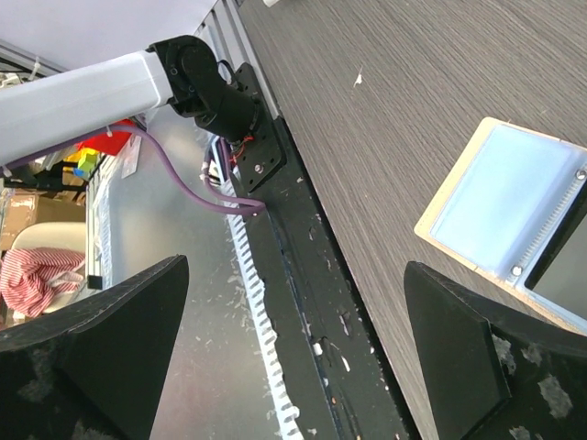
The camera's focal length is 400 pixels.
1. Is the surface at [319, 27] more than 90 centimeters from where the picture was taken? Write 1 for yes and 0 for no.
0
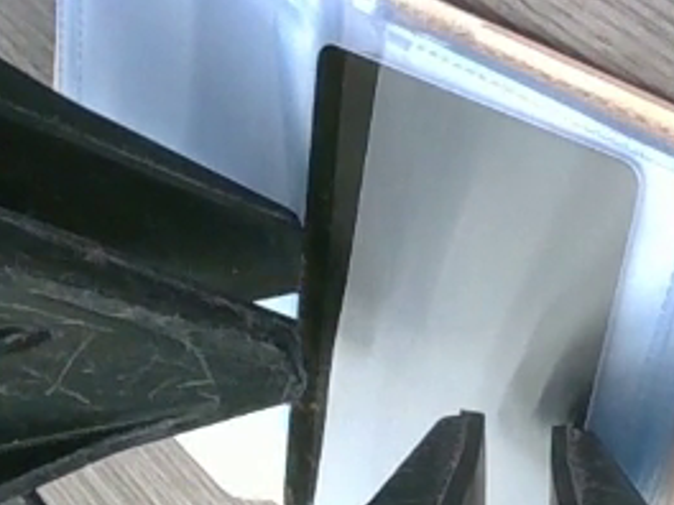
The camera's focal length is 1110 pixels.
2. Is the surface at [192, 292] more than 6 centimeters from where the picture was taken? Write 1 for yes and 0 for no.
1
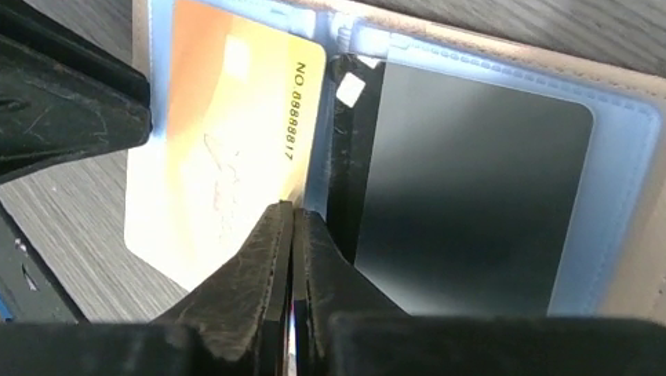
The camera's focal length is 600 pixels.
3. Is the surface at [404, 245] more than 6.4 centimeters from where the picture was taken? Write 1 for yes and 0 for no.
1
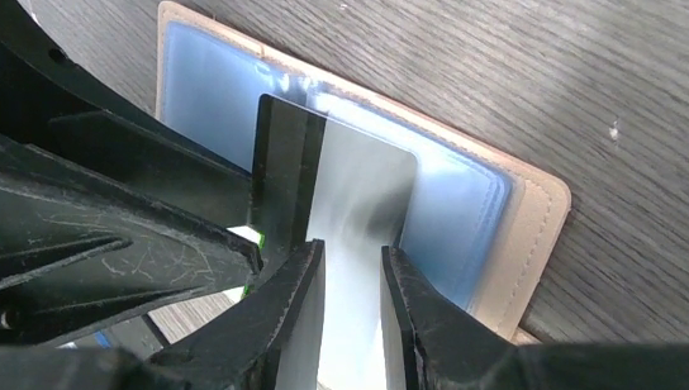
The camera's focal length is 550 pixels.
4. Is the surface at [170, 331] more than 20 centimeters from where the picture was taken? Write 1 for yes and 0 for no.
1
